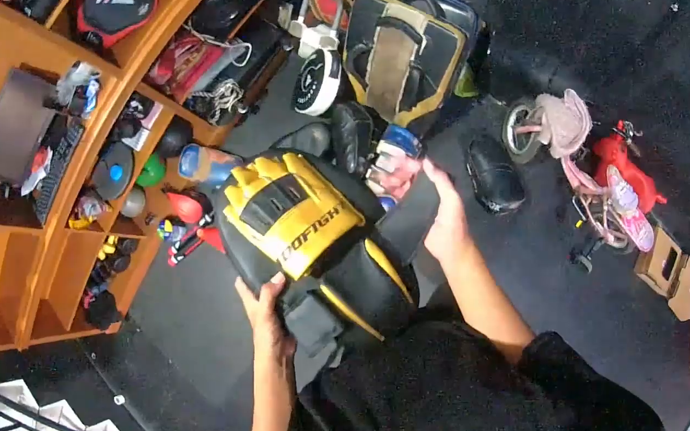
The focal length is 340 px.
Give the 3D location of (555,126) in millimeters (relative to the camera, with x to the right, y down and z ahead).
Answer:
(608, -259, 804)

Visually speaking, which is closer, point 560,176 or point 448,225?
point 448,225

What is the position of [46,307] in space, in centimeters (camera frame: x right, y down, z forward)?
(-147.5, 44.2, 113.9)

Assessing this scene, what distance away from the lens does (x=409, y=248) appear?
485 millimetres

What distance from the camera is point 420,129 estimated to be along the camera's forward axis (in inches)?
57.21

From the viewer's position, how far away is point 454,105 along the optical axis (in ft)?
5.074

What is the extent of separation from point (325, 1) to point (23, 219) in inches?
67.88

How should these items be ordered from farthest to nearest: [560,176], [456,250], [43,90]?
1. [560,176]
2. [43,90]
3. [456,250]

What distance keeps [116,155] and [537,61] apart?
1921 millimetres

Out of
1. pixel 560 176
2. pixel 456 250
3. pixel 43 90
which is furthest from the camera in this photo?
pixel 560 176

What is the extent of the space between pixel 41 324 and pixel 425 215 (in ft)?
5.924

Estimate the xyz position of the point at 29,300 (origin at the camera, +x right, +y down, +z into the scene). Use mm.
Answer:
(-1354, 347, 941)

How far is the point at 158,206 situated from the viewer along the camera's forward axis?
1607 mm

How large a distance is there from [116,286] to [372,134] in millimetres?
1638

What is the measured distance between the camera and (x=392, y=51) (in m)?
1.185

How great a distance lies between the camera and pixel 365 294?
48.4cm

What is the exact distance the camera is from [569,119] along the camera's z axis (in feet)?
2.564

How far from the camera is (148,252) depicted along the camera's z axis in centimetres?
163.4

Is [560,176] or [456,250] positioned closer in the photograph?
[456,250]

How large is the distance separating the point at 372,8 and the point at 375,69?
0.268 metres

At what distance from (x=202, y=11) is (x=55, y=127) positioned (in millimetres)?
850

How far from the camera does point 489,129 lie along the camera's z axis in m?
1.475
